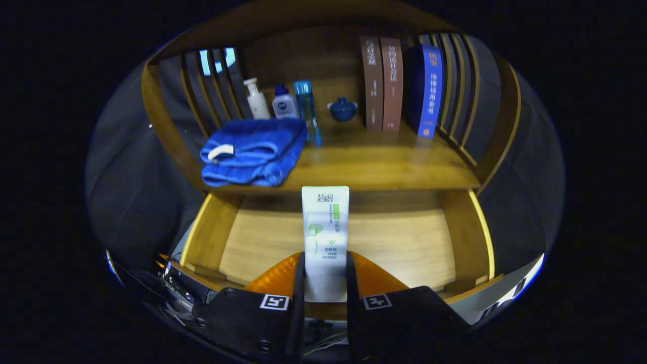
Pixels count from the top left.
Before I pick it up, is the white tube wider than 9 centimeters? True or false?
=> false
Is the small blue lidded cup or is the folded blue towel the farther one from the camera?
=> small blue lidded cup
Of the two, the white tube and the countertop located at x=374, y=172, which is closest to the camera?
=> white tube
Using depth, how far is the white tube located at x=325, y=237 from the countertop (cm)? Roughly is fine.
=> 16
